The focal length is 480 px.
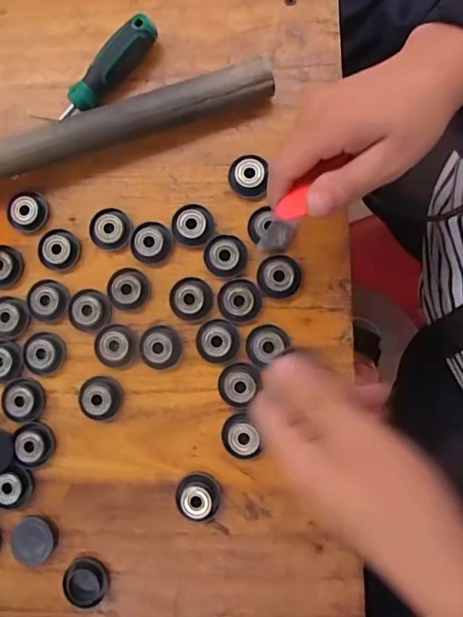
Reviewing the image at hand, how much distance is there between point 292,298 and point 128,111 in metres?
0.18

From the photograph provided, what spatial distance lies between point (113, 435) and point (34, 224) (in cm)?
17.5

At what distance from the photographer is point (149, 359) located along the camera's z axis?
1.185ft

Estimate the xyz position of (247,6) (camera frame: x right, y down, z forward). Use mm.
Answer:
(13, -247, 370)

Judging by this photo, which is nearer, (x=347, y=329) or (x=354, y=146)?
(x=354, y=146)

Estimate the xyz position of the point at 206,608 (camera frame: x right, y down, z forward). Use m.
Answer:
(-0.019, 0.212, 0.375)

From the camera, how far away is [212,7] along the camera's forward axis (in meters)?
0.37

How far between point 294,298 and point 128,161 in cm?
16.9

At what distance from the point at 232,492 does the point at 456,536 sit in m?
0.18

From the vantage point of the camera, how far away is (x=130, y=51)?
35.0 centimetres

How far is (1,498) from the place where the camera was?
1.212 ft

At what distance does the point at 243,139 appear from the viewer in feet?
1.20

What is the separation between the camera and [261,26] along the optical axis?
36.7cm

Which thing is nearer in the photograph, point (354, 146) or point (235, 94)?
point (354, 146)

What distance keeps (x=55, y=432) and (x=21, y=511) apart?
0.205ft

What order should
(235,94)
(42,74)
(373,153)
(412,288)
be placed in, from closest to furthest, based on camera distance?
(373,153), (235,94), (42,74), (412,288)

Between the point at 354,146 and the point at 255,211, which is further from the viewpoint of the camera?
the point at 255,211

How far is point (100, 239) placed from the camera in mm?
364

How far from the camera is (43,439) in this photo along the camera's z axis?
1.228ft

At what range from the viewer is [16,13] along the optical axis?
0.38 metres

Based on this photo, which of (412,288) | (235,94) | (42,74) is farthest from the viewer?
(412,288)

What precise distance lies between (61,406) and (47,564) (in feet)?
0.38

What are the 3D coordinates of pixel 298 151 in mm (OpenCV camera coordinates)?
(38, -91, 272)
